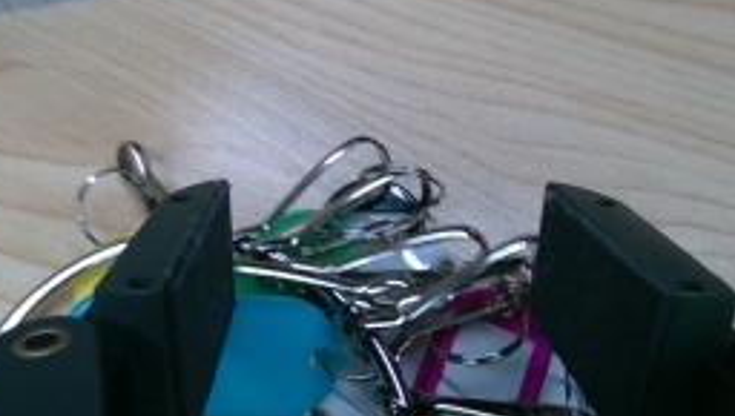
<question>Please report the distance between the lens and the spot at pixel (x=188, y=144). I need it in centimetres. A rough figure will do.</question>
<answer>It's roughly 14 cm from the lens.</answer>
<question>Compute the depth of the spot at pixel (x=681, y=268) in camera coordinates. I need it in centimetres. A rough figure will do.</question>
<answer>Roughly 7 cm.</answer>
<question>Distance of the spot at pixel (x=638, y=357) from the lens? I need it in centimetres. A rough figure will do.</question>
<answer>It's about 7 cm away.</answer>
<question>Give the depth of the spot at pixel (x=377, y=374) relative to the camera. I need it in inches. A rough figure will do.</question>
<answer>About 5 in from the camera.</answer>
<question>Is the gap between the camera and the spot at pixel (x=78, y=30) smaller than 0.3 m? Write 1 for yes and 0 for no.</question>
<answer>1</answer>
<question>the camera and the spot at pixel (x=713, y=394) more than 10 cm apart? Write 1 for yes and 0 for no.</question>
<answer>0</answer>
